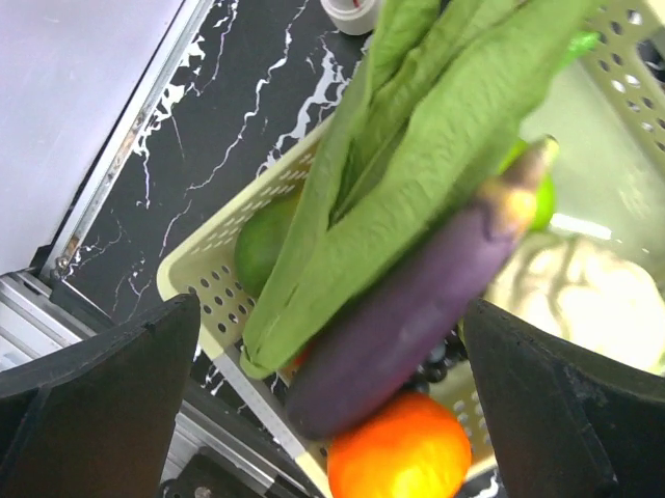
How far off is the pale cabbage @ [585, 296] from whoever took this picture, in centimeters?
19.6 centimeters.
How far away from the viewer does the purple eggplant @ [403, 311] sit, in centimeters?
21.9 centimeters.
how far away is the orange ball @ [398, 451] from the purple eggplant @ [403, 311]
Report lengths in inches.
3.2 inches.
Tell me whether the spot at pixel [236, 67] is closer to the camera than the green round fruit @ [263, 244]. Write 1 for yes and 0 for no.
0
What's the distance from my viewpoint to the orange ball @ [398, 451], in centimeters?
24.1 centimeters.
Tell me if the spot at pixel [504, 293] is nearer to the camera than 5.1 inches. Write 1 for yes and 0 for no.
0
